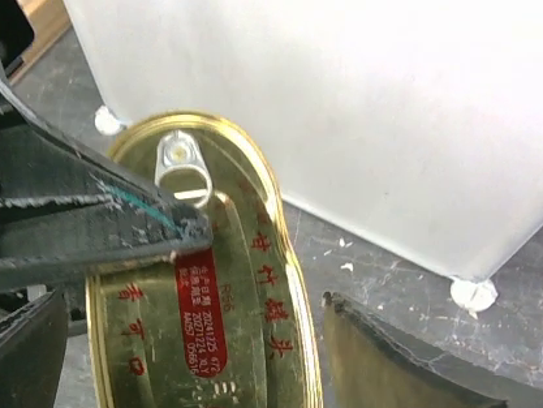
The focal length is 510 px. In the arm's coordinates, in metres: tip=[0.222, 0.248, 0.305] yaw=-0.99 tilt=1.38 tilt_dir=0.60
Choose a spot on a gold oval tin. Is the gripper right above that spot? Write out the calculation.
Gold oval tin: pixel (206, 373)
Spot straight below the gripper: (200, 332)
Error right in the image ≈ 0.002 m
Error up in the image ≈ -0.013 m
Image right, in the arm's axes = (cos(yaw), sin(yaw)) = (cos(-0.99), sin(-0.99)) = (0.549, -0.836)
Image up, in the arm's axes = (-sin(yaw), cos(yaw)) = (0.836, 0.549)
Move = error right × image right + error up × image up = 0.002 × (0.549, -0.836) + (-0.013) × (0.836, 0.549) = (-0.010, -0.009) m
New position = tip + move = (0.222, 0.248) + (-0.010, -0.009) = (0.212, 0.239) m
Distance to move = √((-0.010)² + (-0.009)²) = 0.013 m
Lined up (within 0.02 m)? 0.013 < 0.02, so yes
